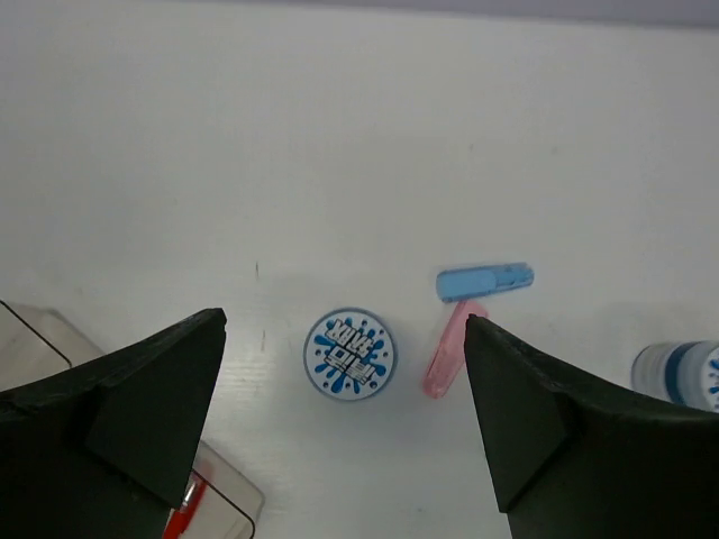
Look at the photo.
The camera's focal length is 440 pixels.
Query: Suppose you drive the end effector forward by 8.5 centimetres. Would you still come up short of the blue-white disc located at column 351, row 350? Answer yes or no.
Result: no
